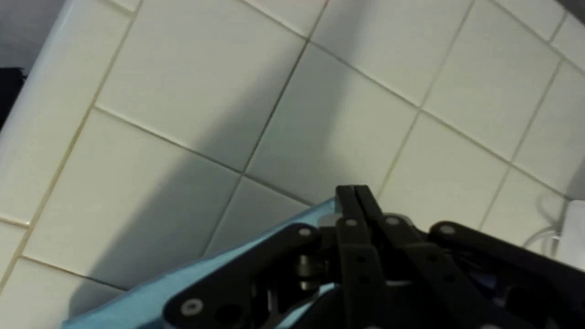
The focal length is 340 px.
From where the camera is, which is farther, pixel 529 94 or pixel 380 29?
pixel 529 94

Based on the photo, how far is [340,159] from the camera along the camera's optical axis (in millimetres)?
273

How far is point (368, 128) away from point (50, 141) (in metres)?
0.228

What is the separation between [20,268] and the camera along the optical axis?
0.225 m

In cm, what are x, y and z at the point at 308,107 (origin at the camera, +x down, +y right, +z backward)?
(-4.6, 1.1, -26.1)

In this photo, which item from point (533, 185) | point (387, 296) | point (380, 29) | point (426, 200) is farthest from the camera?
point (533, 185)

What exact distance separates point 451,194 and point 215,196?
0.687ft

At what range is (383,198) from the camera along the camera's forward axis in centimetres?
28.8

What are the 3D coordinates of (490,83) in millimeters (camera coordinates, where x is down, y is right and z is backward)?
(-75, 176, -302)

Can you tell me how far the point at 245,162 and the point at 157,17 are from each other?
11.5 centimetres

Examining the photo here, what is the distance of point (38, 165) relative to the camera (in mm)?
219

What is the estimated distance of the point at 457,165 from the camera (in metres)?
0.303

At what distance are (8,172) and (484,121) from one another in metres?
0.370

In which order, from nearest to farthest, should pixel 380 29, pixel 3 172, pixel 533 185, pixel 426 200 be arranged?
pixel 3 172 < pixel 380 29 < pixel 426 200 < pixel 533 185

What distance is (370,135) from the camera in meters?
0.277

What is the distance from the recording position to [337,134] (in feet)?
0.886

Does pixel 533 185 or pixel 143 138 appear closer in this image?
pixel 143 138

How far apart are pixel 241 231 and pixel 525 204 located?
0.276 meters

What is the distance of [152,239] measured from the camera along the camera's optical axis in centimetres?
24.4

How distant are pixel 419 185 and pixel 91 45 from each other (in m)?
0.272

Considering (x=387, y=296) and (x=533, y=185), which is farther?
(x=533, y=185)

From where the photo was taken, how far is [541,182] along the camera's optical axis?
0.331m

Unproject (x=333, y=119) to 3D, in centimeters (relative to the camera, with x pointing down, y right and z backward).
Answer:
(-3.8, 3.1, -26.7)
